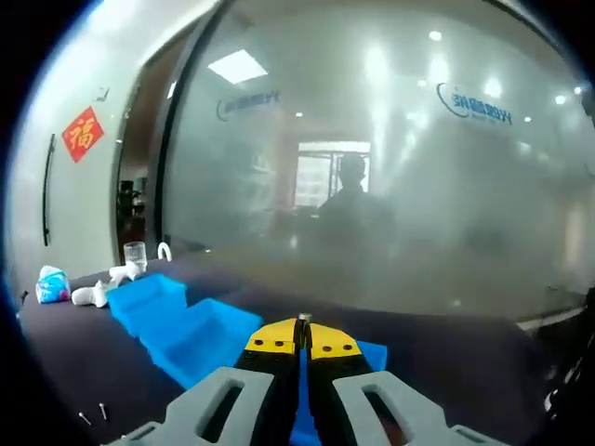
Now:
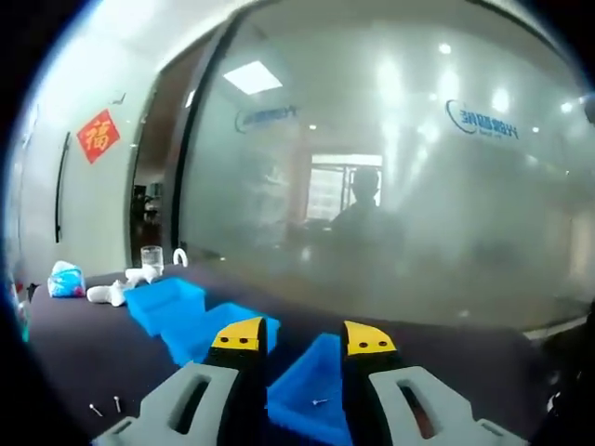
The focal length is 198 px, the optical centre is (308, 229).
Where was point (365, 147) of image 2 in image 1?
[353, 134]
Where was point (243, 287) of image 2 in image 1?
[229, 280]
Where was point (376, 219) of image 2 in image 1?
[365, 206]
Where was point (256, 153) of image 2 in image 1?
[239, 141]
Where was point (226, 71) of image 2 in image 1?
[210, 61]
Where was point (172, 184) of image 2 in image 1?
[155, 176]
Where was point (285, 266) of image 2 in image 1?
[272, 256]
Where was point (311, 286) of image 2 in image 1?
[299, 276]
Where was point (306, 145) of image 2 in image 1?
[292, 132]
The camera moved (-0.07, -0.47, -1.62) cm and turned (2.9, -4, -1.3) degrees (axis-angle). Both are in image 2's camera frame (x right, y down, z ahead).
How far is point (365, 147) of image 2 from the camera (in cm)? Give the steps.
Match in image 1: (353, 134)
Lens distortion: too large to triangulate
Estimated depth ≈ 42.6 cm
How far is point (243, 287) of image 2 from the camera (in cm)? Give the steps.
Match in image 1: (229, 280)
Lens distortion: too large to triangulate
Estimated depth ≈ 54.5 cm
